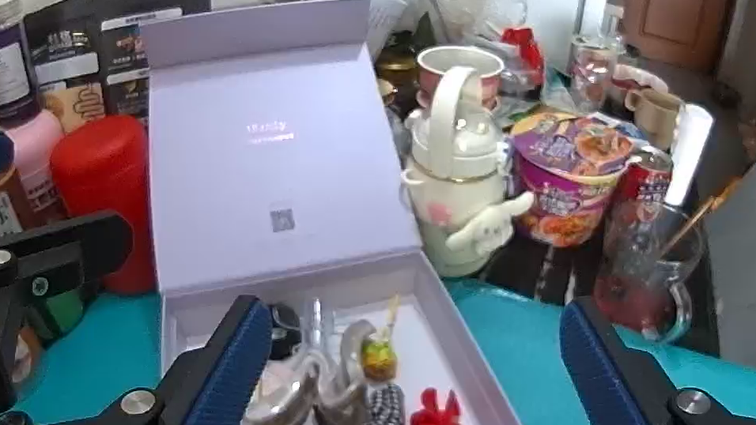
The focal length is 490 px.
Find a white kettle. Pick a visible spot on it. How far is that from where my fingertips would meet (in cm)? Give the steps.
Where the fingertips would meet: pixel (420, 304), depth ≈ 12.9 cm
White kettle: pixel (455, 175), depth ≈ 40.0 cm
Forward = object depth - fingertip depth = 40.0 - 12.9 = 27.1 cm
Right of the fingertips ≈ 3.1 cm
Down from the fingertips ≈ -3.2 cm
Straight-line distance = √(forward² + right² + down²) = √(27.1² + 3.1² + (-3.2)²) = 27.5 cm
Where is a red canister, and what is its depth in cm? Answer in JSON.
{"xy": [99, 164], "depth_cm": 34.0}
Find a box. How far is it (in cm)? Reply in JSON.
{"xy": [274, 168], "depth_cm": 40.5}
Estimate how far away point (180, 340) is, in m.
0.349
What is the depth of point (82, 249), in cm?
10.9
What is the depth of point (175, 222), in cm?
36.5
